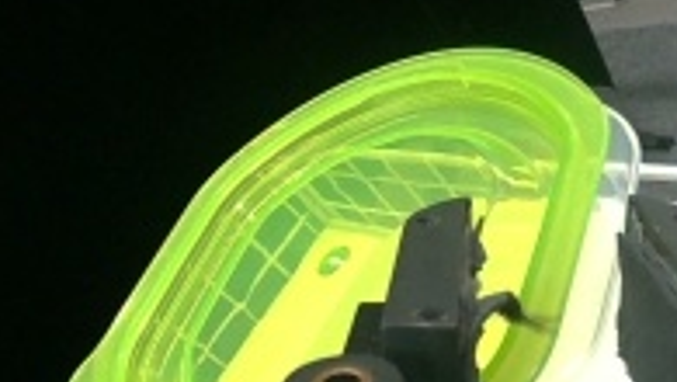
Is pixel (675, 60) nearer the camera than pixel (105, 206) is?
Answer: No
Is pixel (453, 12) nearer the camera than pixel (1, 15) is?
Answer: No
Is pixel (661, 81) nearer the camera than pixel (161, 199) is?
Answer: No
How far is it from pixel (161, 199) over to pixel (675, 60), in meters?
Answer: 1.1m
